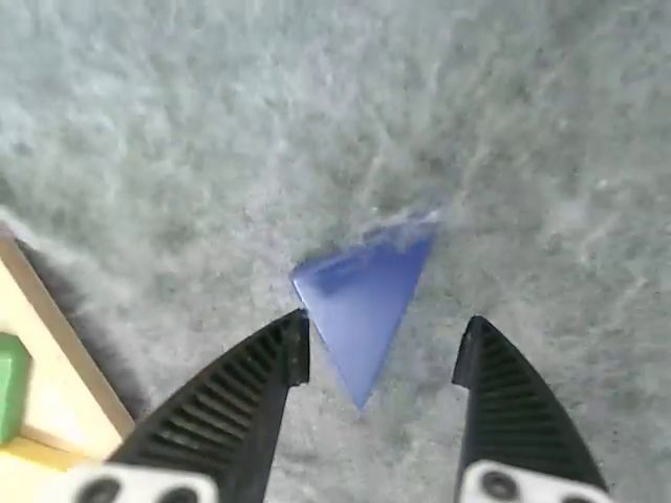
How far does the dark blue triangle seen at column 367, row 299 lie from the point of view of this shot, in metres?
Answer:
0.138 metres, roughly.
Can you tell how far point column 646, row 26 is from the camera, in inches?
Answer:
Approximately 4.7 inches.
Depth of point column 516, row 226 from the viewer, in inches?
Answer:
It's 5.3 inches away.
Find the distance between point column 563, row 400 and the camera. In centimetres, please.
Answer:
Somewhere near 14.9 centimetres.
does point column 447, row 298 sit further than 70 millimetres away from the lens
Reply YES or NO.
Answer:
YES
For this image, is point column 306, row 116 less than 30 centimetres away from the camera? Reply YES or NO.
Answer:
YES
